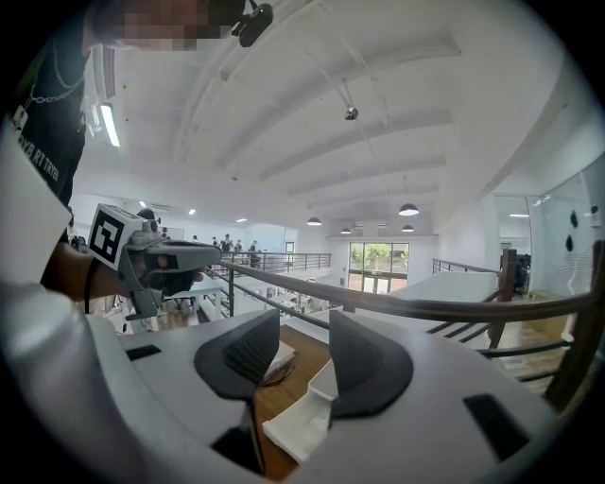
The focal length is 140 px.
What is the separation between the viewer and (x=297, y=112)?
2039 mm

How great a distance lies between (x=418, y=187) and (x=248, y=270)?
604.7 centimetres

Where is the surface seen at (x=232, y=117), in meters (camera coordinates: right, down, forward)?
(-1.516, -2.570, 2.258)

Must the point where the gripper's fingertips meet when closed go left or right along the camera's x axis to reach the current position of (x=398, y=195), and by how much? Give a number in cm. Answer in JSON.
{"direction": "right", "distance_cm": 361.7}

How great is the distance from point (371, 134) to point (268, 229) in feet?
17.013

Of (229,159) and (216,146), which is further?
(229,159)

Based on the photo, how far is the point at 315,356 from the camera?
0.560 metres

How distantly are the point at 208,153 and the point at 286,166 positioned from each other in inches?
96.00

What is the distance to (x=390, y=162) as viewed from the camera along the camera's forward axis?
349.6 cm

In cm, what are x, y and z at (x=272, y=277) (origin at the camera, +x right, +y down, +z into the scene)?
(-24.1, 28.9, 105.9)

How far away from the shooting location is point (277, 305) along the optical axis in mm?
1027

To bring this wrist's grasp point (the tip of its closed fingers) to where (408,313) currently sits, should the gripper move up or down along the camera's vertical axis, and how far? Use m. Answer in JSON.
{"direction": "down", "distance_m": 0.259}

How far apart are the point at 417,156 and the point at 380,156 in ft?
3.426

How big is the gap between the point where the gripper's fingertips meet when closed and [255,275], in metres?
1.194

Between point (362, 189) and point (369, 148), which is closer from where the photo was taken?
point (369, 148)

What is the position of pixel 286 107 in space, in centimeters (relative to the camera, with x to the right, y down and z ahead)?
(-32.0, -245.3, 206.3)

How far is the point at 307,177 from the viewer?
5038 millimetres

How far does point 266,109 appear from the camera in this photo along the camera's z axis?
2156mm

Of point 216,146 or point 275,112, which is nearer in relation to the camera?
point 275,112

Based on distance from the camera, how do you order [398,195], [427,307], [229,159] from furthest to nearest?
[398,195]
[229,159]
[427,307]

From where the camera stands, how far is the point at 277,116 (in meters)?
2.237

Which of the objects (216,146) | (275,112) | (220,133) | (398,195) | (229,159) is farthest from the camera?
(398,195)

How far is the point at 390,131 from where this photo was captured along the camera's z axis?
92.24 inches

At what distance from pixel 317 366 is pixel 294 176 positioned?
5.360 meters

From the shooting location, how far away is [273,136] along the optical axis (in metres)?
3.033

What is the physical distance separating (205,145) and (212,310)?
4.024 metres

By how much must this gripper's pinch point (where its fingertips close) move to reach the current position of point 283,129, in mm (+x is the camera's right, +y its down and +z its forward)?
(-482, -2601, 2702)
